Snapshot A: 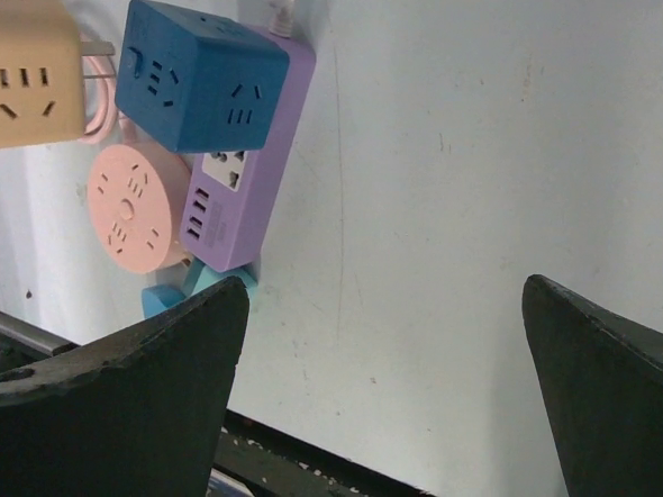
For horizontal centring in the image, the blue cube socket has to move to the right.
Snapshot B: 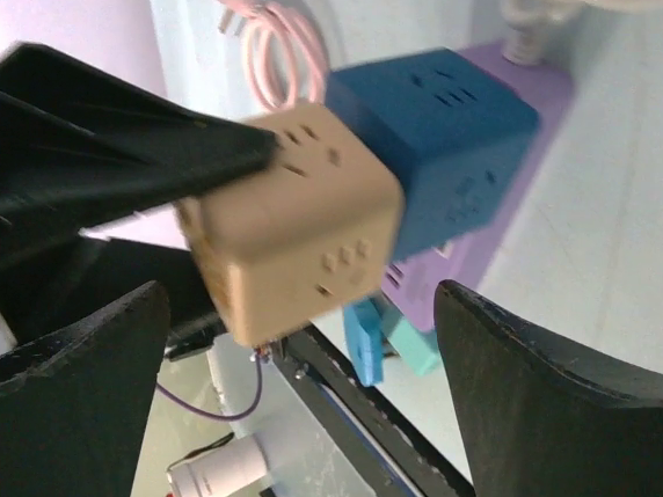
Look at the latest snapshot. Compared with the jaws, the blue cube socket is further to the right in the image.
